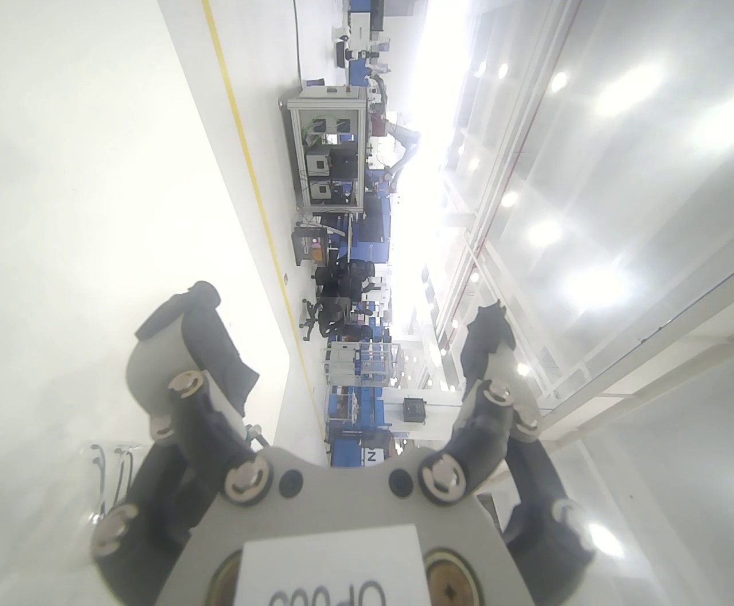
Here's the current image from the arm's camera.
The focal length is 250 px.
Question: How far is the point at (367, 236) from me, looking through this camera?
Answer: approximately 12.5 feet

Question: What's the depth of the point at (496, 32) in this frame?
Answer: approximately 16.8 feet

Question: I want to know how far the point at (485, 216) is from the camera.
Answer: approximately 18.6 feet

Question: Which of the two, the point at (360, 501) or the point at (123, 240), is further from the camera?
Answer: the point at (123, 240)

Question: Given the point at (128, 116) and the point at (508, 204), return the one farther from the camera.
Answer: the point at (508, 204)

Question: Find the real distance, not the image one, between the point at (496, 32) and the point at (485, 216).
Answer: approximately 11.6 feet

